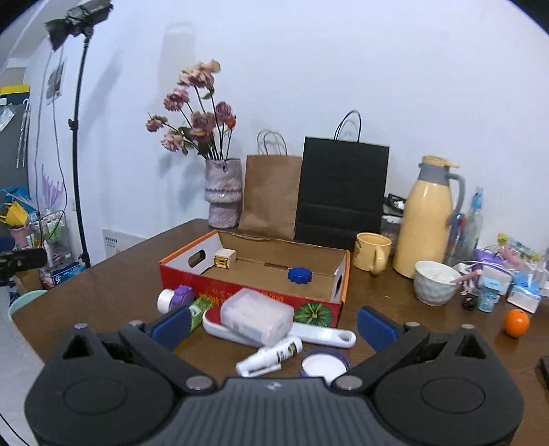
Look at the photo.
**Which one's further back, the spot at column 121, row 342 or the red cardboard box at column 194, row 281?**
The red cardboard box at column 194, row 281.

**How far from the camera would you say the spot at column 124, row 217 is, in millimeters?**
1203 millimeters.

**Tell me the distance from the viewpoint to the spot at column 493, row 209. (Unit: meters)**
0.636 meters.

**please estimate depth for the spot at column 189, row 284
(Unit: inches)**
16.7 inches.

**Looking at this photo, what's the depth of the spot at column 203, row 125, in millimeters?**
680 millimeters.

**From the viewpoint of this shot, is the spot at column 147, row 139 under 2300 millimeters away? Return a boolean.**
True

